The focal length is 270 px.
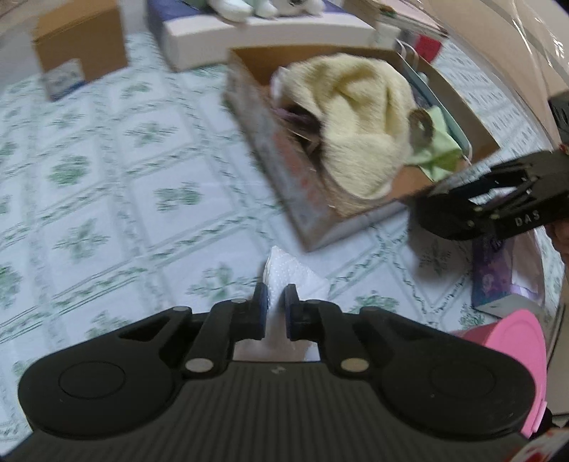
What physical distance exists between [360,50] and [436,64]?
401mm

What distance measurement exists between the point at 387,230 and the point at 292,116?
0.142 meters

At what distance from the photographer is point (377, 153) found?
0.209m

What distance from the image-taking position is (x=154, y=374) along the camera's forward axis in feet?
0.173

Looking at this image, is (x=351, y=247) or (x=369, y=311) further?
(x=351, y=247)

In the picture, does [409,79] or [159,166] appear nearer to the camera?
[159,166]

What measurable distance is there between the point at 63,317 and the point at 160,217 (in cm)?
12.1

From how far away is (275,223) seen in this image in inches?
8.80

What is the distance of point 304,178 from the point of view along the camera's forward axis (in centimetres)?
18.3

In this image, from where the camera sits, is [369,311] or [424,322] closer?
[369,311]

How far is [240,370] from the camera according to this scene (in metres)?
0.059

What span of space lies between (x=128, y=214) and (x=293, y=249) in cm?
14.3

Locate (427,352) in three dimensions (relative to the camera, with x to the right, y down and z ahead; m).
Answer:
(0.042, 0.036, 0.059)

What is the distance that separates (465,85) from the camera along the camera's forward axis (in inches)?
19.55

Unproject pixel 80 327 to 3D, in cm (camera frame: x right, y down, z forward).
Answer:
(-15.1, 7.9, 15.1)

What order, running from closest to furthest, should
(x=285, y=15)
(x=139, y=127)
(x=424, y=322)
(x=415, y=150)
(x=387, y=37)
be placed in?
(x=424, y=322)
(x=139, y=127)
(x=415, y=150)
(x=285, y=15)
(x=387, y=37)

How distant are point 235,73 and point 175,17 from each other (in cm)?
17.2

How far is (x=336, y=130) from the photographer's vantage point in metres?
0.223

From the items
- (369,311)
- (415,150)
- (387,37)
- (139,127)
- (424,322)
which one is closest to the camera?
(369,311)

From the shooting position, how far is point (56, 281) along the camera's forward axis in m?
0.159

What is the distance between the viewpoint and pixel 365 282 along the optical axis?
0.722ft

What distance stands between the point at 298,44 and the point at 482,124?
0.963 feet

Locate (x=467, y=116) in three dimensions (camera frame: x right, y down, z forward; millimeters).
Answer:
(297, -169, 309)
